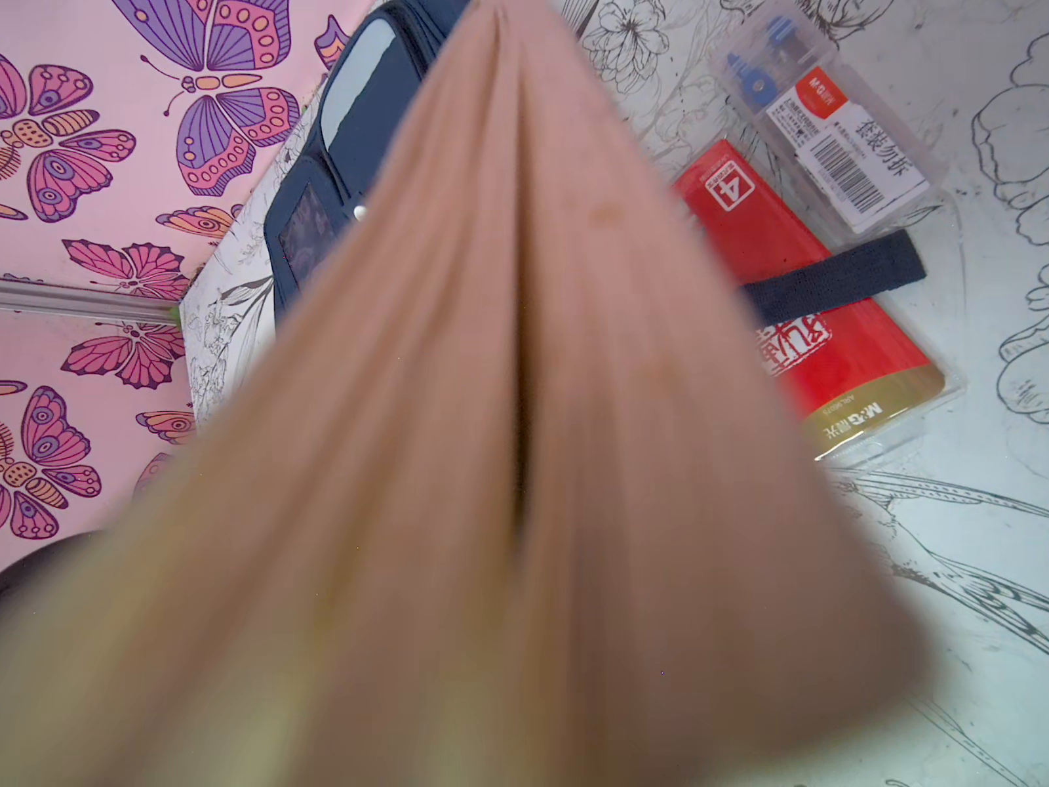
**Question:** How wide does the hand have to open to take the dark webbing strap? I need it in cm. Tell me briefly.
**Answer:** The real width of the dark webbing strap is roughly 2.4 centimetres.

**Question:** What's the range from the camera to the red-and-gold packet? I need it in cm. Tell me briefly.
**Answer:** The depth of the red-and-gold packet is 21.2 centimetres.

